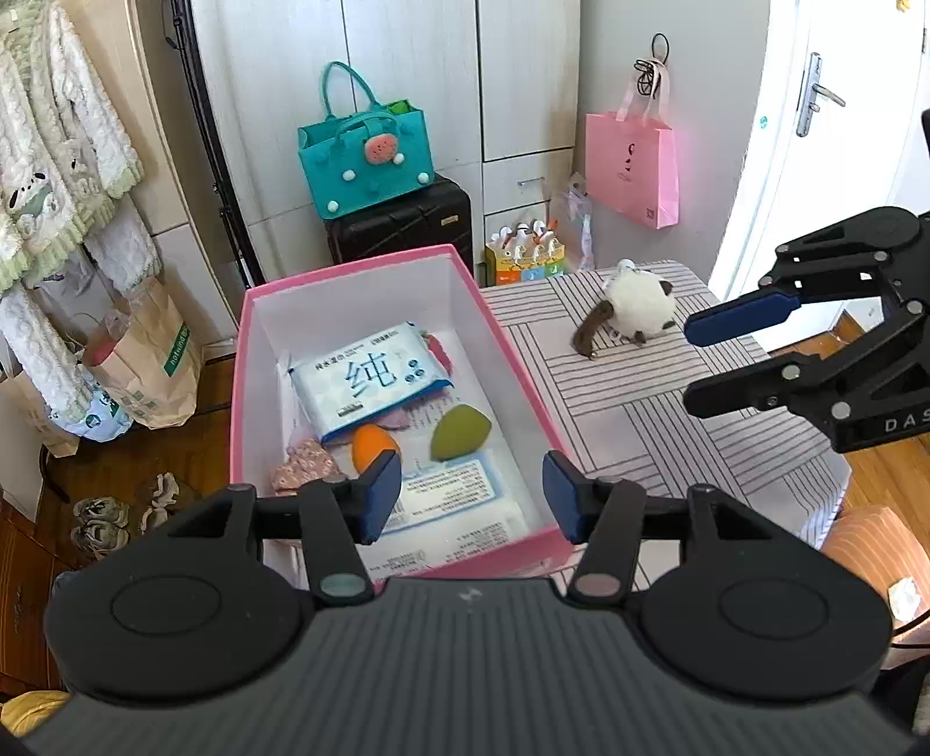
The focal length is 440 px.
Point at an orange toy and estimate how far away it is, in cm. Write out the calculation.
Pixel: (369, 439)
Endpoints: (352, 454), (390, 435)
Size in the image = sqrt((390 - 352)**2 + (454 - 435)**2) = 42 px
True size ~ 3.5 cm
Depth = focal length * true size / size in the image = 440 * 3.5 / 42 = 36.7 cm
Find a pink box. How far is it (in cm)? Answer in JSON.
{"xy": [305, 316], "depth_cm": 40.5}
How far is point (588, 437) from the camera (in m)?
0.38
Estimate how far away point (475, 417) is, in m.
0.35
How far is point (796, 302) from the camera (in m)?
0.15
